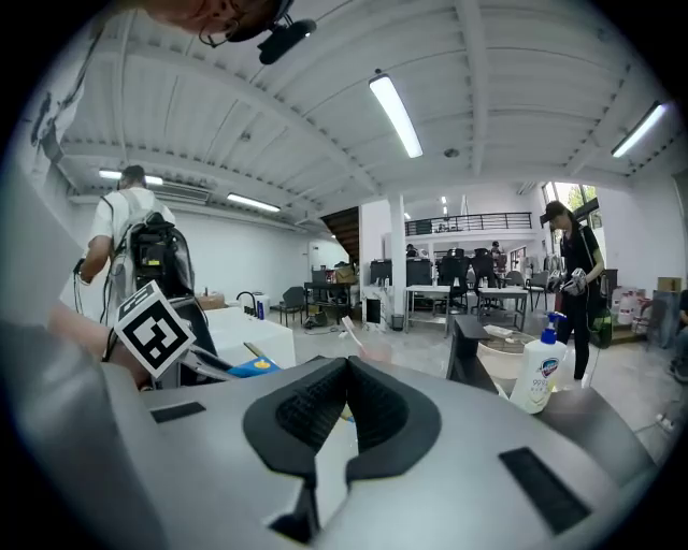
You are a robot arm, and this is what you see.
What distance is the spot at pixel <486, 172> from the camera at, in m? 2.15
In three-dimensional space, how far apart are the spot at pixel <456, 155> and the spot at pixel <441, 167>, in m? 0.98
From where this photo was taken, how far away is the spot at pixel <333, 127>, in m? 1.73
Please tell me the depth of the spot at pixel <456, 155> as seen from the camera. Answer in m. 1.60
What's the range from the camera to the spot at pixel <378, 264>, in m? 3.66
